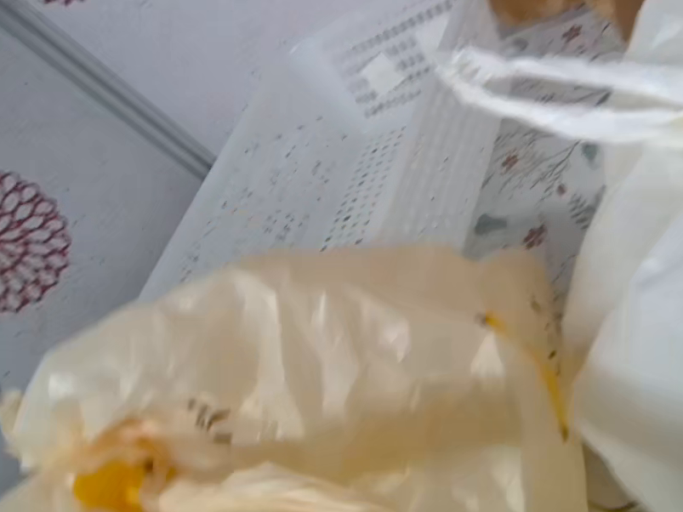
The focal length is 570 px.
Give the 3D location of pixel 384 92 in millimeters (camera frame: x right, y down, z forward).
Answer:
(46, -147, 557)

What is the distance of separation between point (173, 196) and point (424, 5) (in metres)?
0.594

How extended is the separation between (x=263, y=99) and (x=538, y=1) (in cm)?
26.8

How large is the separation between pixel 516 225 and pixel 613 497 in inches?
7.44

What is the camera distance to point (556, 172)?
37.9cm

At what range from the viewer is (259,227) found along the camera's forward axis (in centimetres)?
54.2

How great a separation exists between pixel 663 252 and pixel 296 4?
1.992 ft

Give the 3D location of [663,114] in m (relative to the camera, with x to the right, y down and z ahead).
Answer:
(0.106, -0.044, 0.170)

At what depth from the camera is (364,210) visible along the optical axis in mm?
540

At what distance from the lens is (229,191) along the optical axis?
0.548m

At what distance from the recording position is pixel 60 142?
87.9 centimetres

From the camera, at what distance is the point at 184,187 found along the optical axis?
0.976 metres

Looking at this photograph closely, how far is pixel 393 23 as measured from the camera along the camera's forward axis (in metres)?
0.502

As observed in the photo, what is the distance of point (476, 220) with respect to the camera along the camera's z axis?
41.5cm

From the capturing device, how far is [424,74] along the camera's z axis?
0.519m

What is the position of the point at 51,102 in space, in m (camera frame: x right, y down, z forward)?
(-0.371, -0.191, 0.877)

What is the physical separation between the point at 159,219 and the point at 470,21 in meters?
0.670
